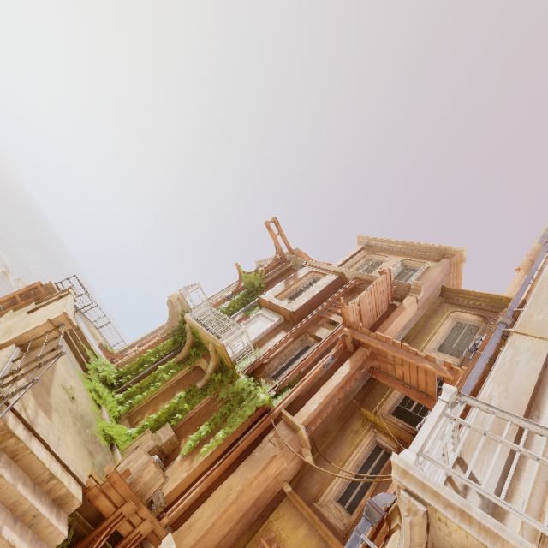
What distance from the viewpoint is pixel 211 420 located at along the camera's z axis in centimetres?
938

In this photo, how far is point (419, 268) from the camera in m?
15.1

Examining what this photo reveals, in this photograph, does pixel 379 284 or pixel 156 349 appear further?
pixel 156 349

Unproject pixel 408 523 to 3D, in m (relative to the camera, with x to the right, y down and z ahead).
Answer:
(1.19, 2.22, 2.44)

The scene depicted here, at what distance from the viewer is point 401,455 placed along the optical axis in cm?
274

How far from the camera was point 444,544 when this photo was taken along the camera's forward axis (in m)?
2.54

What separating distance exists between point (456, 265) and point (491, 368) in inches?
445

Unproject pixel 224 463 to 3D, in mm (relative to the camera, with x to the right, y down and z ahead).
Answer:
(-1466, 5646, 8156)

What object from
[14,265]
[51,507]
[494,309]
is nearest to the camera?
[51,507]

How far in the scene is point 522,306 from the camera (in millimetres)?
6250

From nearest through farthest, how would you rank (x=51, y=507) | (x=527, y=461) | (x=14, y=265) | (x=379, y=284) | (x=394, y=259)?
(x=527, y=461) < (x=51, y=507) < (x=379, y=284) < (x=394, y=259) < (x=14, y=265)

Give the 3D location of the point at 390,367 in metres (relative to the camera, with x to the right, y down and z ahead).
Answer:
(4.39, 3.54, 10.36)

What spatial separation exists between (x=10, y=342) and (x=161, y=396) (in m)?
6.24

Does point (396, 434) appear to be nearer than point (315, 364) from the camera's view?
Yes

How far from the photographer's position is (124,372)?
12.8 m

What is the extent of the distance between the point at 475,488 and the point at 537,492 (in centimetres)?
169

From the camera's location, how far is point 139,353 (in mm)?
13836

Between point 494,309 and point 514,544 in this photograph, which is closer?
point 514,544

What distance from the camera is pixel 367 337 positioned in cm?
1027

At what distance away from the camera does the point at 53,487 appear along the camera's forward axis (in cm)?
491

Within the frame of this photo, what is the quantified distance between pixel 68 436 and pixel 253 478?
4763mm

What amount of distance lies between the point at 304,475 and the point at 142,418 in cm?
650

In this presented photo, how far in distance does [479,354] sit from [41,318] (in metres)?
11.8
